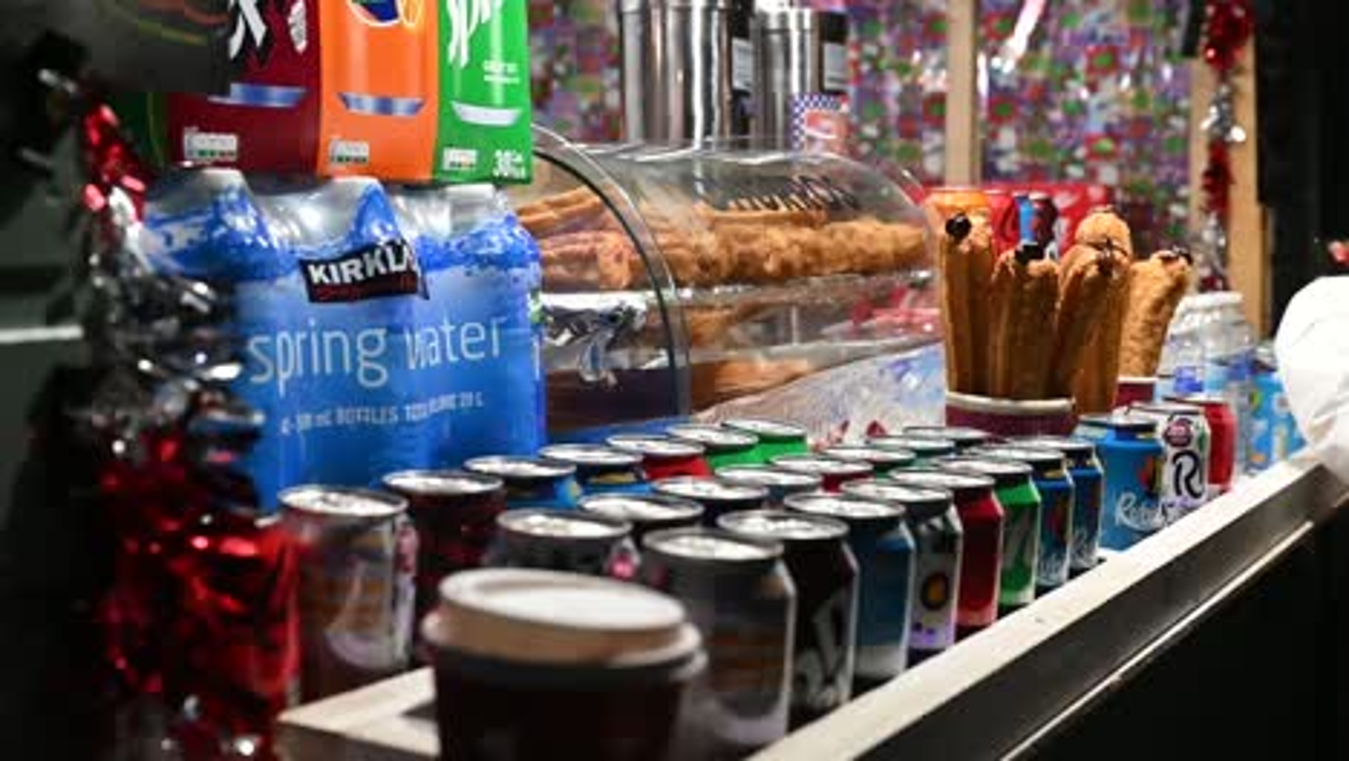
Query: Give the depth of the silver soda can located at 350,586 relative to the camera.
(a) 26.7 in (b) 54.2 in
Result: b
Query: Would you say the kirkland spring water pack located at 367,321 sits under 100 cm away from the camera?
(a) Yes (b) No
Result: b
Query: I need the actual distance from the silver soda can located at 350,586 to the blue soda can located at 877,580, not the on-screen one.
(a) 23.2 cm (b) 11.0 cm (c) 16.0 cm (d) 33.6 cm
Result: d
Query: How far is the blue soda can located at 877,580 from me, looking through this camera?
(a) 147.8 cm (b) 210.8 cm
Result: a
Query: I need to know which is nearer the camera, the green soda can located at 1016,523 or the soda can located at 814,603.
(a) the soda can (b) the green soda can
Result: a
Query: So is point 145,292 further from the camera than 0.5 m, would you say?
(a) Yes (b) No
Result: a
